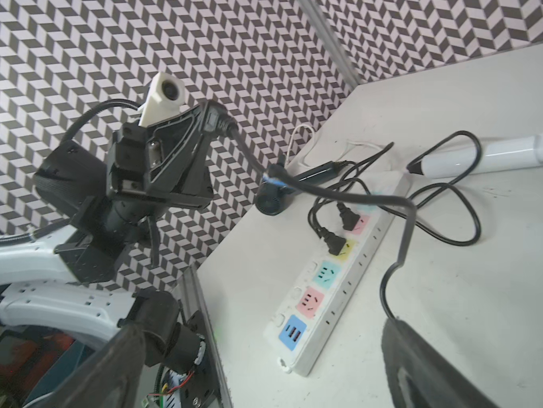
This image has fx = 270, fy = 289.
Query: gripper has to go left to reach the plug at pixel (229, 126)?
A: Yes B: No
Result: A
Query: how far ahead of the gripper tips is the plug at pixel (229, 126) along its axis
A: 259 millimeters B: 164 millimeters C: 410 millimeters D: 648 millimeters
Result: B
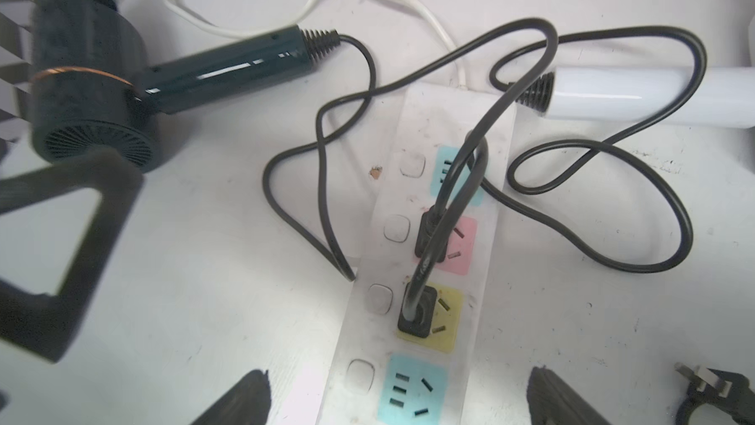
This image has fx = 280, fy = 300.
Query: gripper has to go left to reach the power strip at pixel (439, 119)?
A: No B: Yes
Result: A
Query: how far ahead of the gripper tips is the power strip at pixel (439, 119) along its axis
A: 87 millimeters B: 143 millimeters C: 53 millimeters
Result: B
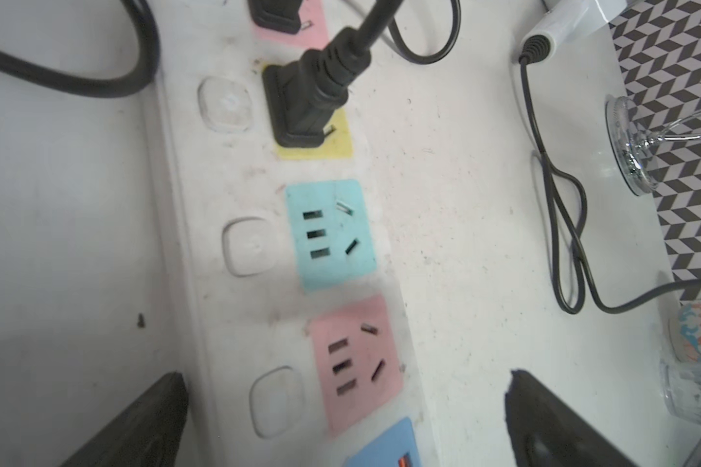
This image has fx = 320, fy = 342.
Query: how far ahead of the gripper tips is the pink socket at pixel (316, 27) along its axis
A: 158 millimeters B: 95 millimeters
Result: B
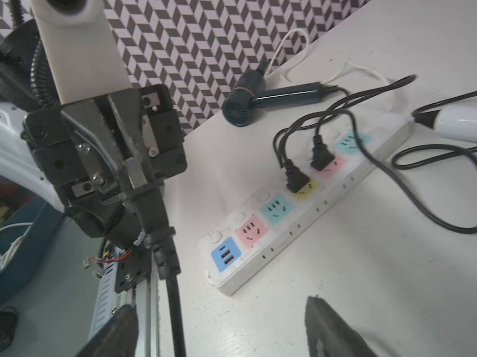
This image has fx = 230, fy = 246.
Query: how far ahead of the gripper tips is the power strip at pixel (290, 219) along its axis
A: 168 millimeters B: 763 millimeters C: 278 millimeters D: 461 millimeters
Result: A
